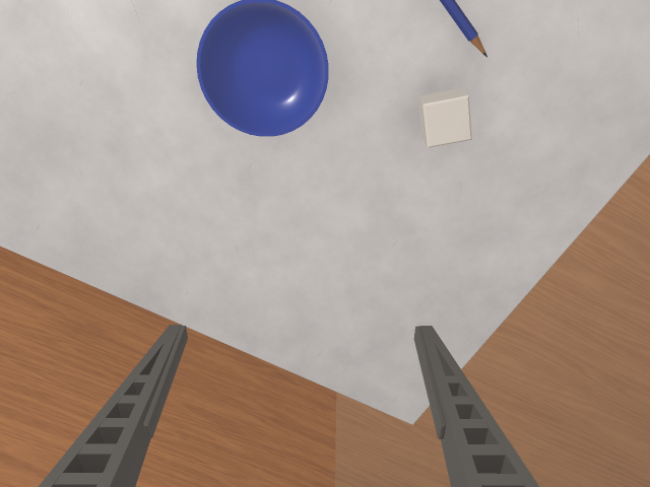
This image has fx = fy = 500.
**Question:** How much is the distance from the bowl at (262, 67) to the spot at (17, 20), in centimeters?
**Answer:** 20.6cm

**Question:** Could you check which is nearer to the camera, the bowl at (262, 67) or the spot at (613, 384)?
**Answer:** the bowl at (262, 67)

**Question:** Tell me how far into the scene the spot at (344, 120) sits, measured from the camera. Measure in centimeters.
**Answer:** 44.4cm

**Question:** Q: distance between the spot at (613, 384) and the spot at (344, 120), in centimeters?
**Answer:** 135.0cm

